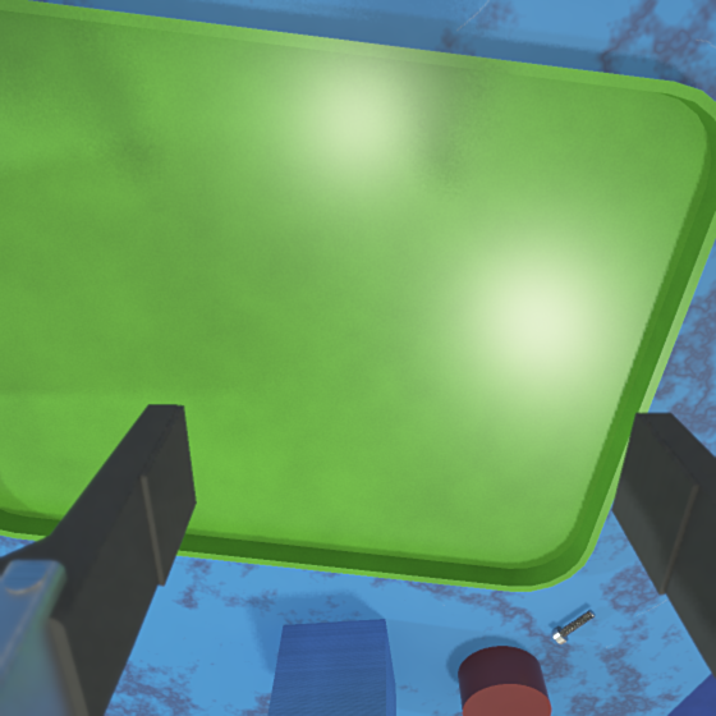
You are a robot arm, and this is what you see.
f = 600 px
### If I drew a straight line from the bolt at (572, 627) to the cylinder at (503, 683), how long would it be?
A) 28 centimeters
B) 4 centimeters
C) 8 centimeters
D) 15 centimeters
B

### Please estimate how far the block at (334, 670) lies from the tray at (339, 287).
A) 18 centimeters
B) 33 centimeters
A

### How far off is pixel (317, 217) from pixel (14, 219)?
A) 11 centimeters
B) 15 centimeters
A

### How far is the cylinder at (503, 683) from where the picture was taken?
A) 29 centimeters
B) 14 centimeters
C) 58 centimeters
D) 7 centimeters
A

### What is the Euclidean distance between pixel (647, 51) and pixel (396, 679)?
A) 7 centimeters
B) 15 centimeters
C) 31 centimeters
C

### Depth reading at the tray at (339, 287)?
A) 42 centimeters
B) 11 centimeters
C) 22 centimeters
C

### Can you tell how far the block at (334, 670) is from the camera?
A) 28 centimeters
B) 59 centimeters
A

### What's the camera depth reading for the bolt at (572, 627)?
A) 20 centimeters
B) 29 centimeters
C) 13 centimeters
B

